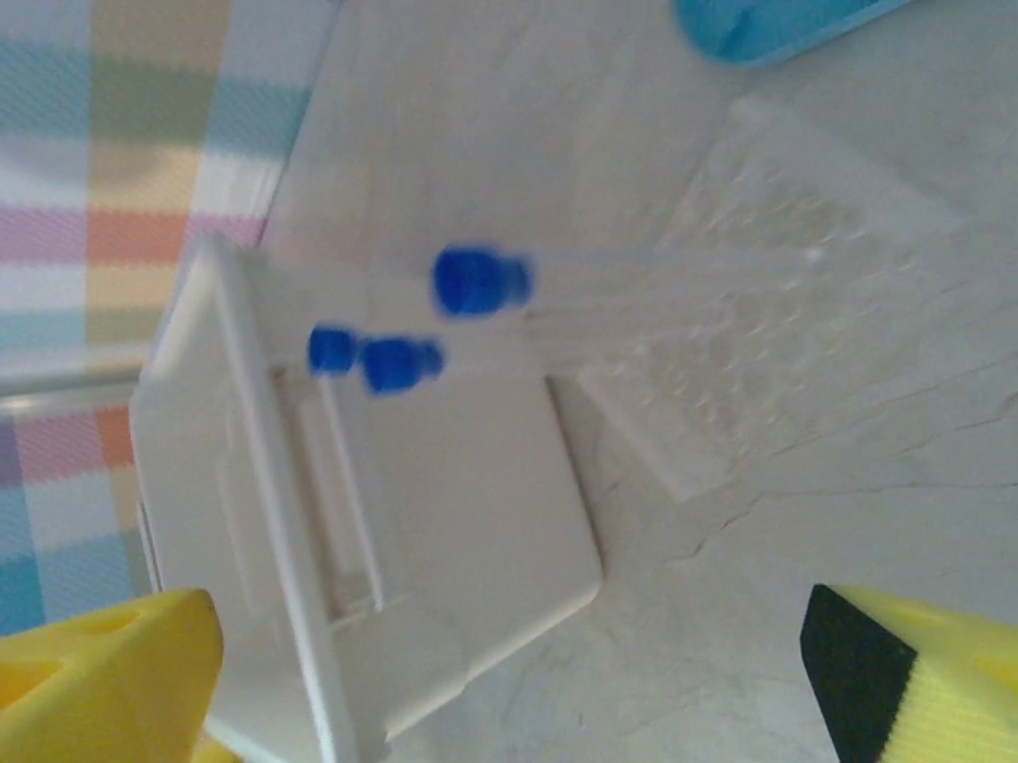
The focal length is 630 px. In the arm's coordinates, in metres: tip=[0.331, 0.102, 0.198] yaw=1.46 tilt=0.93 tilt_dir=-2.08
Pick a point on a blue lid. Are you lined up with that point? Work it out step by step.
Blue lid: at (474, 282)
Where the gripper would land, going straight down: (941, 433)
Error right in the picture ≈ -0.037 m
Error up in the picture ≈ 0.050 m
Picture right, in the arm's axes = (cos(yaw), sin(yaw)) = (cos(1.46), sin(1.46)) = (0.111, 0.994)
Picture up, in the arm's axes = (-sin(yaw), cos(yaw)) = (-0.994, 0.111)
Move = error right × picture right + error up × picture up = -0.037 × (0.111, 0.994) + 0.050 × (-0.994, 0.111) = (-0.054, -0.031) m
Goal = tip + move = (0.331, 0.102) + (-0.054, -0.031) = (0.277, 0.071) m
Length of the move = √((-0.054)² + (-0.031)²) = 0.062 m
Lined up (within 0.02 m)? 0.062 ≥ 0.02, so no
